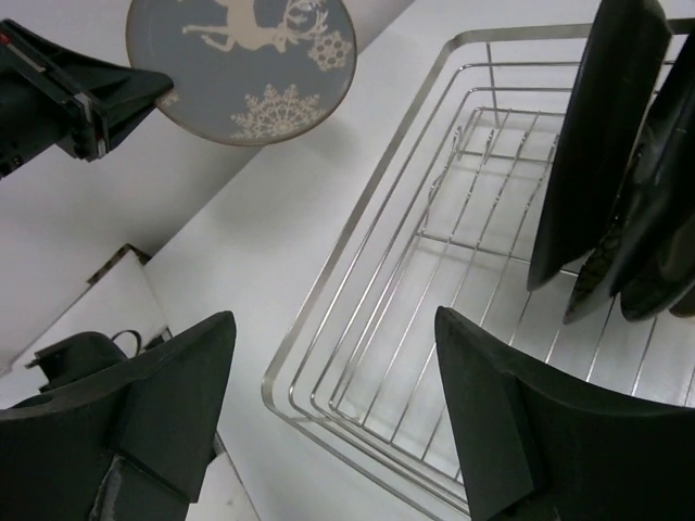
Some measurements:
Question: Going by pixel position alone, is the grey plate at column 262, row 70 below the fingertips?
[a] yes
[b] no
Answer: b

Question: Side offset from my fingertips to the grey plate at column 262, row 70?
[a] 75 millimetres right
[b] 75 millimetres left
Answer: b

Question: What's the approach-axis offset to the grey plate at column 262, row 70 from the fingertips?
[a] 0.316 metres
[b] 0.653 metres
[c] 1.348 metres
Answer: a

